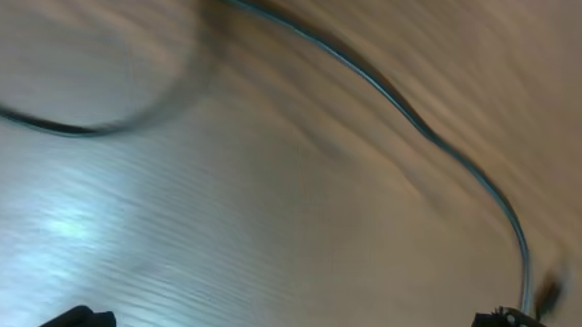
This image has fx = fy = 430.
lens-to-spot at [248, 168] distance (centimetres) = 25.1
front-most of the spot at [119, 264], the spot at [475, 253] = spot at [119, 264]
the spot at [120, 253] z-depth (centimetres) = 24.6
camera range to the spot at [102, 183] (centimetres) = 23.5
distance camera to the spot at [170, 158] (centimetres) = 24.0
